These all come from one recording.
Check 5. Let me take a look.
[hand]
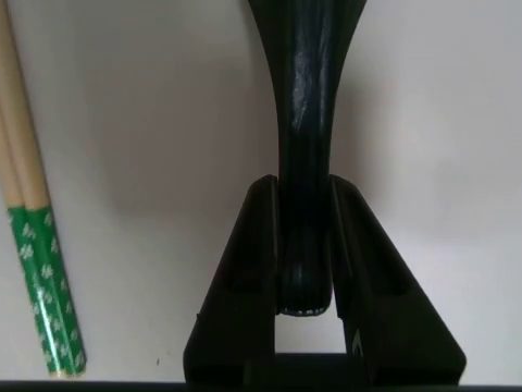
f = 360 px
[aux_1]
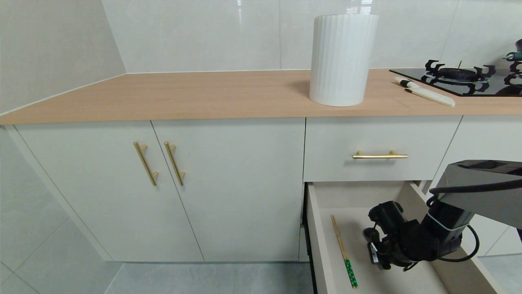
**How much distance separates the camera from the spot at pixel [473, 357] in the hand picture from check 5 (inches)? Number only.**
7.0

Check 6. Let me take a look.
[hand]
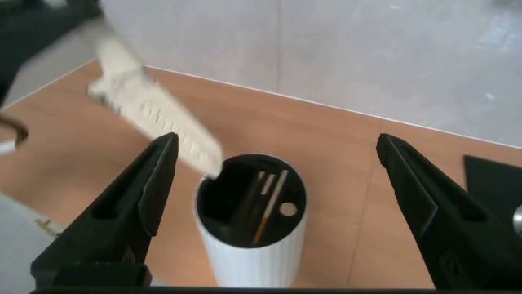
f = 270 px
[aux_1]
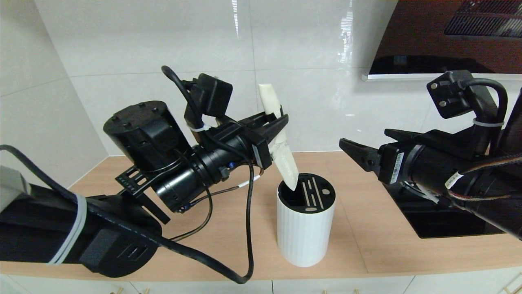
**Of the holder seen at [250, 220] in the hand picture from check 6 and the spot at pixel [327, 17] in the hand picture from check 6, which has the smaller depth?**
holder seen at [250, 220] in the hand picture from check 6

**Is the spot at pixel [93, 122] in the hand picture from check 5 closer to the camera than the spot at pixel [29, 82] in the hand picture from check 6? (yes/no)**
yes

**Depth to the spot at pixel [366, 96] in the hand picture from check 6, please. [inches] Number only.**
26.7

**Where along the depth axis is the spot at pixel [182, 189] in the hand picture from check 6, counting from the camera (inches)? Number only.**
23.7

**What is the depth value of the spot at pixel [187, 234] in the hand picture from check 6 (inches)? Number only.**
20.7

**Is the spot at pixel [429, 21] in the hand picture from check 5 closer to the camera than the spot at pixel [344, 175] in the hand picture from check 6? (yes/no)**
yes

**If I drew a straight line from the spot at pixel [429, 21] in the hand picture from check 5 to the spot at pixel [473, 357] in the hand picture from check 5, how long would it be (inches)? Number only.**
6.5

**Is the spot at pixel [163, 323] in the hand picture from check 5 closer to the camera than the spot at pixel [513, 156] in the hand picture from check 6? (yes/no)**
yes

